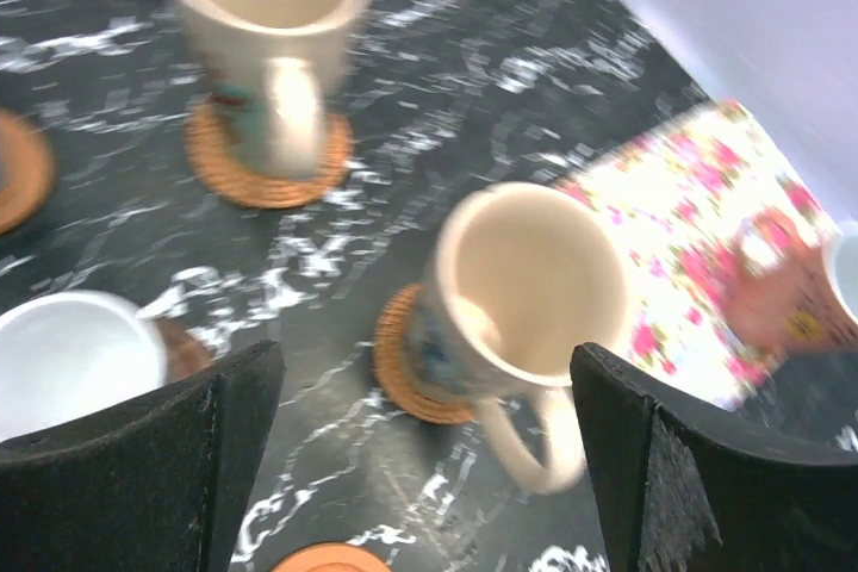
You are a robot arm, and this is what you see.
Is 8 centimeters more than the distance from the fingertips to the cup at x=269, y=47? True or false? False.
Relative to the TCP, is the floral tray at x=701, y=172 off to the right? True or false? True.
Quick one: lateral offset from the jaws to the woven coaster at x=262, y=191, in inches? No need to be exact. My estimate is 5 inches left.
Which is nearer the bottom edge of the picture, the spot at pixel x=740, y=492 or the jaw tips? The spot at pixel x=740, y=492 is nearer the bottom of the picture than the jaw tips.
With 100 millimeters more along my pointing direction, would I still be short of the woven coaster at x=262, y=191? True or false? True.
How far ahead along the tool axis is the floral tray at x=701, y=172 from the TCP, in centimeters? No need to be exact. 31 centimeters forward.
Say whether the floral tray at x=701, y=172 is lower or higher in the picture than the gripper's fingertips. In the picture, the floral tray at x=701, y=172 appears higher than the gripper's fingertips.
